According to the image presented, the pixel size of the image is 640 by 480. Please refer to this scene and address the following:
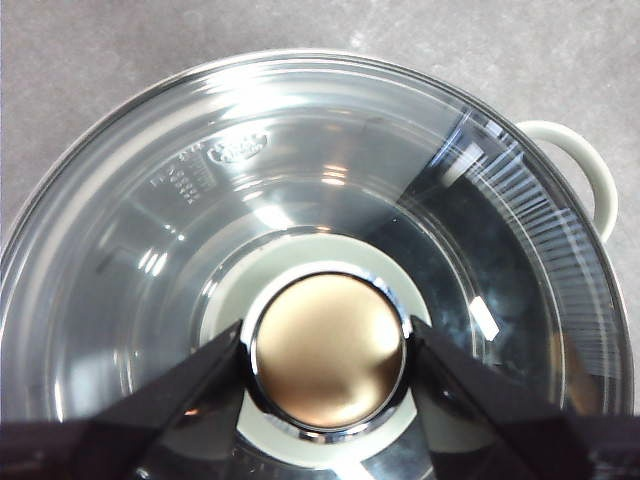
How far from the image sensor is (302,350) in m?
0.119

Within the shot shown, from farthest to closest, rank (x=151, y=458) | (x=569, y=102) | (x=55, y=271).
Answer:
(x=569, y=102)
(x=55, y=271)
(x=151, y=458)

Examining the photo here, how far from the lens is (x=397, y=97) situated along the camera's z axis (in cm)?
17.6

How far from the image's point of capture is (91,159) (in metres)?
0.164

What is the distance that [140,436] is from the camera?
0.266 feet

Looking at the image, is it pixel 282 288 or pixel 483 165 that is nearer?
pixel 282 288

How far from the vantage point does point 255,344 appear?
0.389ft

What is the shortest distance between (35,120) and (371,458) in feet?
1.066

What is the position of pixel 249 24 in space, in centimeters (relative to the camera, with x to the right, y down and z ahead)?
(-6.0, -16.7, 35.2)

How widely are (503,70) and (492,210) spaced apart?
225 mm

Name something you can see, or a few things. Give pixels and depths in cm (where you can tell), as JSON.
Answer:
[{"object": "lid glass", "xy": [300, 180]}, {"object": "knob", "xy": [329, 350], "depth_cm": 11.9}, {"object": "pot", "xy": [590, 169], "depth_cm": 21.9}]

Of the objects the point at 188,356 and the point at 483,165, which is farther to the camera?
the point at 483,165

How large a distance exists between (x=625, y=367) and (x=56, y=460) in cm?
18.7

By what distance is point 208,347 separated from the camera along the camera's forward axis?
0.113 meters

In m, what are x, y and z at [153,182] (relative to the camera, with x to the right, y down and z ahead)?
(-0.066, -0.022, 0.173)

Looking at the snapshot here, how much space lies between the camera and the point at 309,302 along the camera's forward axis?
0.120 m

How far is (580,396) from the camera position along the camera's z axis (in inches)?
6.97

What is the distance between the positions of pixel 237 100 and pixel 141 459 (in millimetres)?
128
